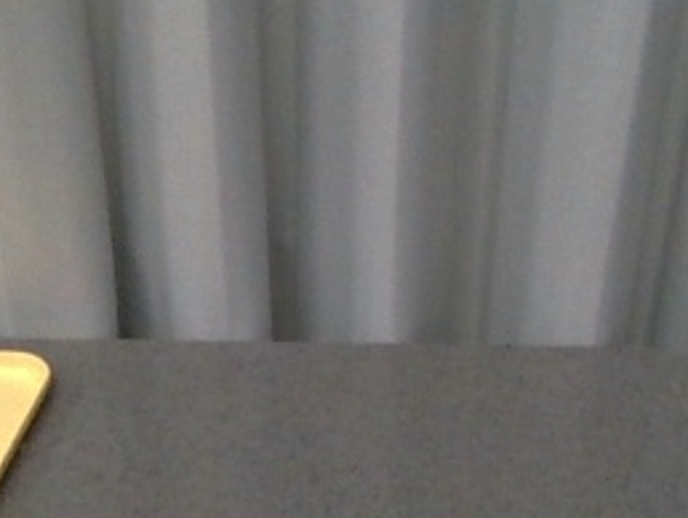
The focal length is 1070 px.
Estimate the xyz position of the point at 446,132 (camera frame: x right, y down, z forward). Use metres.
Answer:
(0.068, -0.083, 0.728)

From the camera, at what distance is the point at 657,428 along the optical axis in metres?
0.660

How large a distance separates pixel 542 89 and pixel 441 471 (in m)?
0.261

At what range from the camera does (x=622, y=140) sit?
2.292ft

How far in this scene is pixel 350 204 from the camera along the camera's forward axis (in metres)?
0.741

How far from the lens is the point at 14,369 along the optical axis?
0.709 meters

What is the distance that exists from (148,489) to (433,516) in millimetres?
162

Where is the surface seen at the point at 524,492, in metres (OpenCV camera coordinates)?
(0.102, 0.132, 0.592)

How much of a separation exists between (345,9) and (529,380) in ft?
0.886

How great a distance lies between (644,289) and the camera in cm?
78.2

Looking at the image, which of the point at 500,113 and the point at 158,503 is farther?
the point at 500,113

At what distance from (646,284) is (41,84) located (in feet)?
1.447

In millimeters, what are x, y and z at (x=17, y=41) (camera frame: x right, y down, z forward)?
(-201, -132, 666)

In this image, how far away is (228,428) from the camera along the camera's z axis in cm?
65.6

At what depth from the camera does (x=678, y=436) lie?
2.131 ft

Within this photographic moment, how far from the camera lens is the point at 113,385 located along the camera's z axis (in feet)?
2.317

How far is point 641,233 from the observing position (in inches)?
29.63

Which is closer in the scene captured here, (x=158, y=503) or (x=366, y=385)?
(x=158, y=503)

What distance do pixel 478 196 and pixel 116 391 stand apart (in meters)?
0.284

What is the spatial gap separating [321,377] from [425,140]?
0.172 metres

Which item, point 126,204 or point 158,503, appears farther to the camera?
point 126,204
